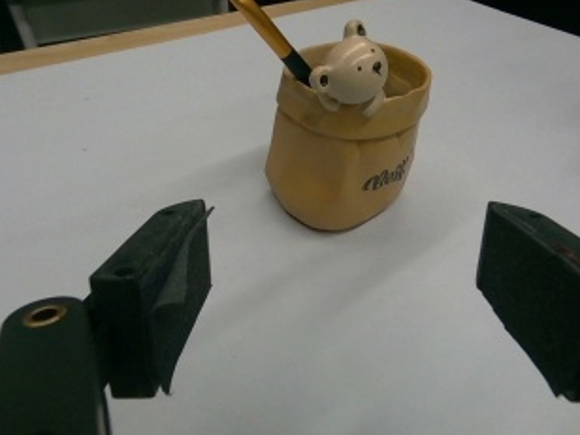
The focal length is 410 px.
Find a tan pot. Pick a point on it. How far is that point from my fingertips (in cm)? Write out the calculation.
Where the fingertips would meet: pixel (340, 236), depth ≈ 11.4 cm
Tan pot: pixel (339, 161), depth ≈ 19.6 cm
Forward = object depth - fingertip depth = 19.6 - 11.4 = 8.2 cm
Right of the fingertips ≈ 0.7 cm
Down from the fingertips ≈ -3.1 cm
Straight-line distance = sqrt(forward^2 + right^2 + down^2) = sqrt(8.2^2 + 0.7^2 + (-3.1)^2) = 8.8 cm
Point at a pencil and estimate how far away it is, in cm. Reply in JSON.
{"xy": [251, 6], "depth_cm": 15.5}
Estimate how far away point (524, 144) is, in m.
0.313
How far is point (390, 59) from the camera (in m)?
0.228
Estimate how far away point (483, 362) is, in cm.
17.8
